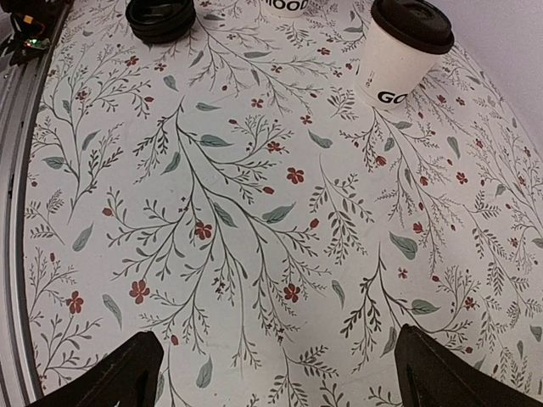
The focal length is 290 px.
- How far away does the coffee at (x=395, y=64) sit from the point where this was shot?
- around 241 mm
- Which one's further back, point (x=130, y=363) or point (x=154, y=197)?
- point (x=154, y=197)
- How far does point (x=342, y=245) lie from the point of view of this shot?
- around 241 mm
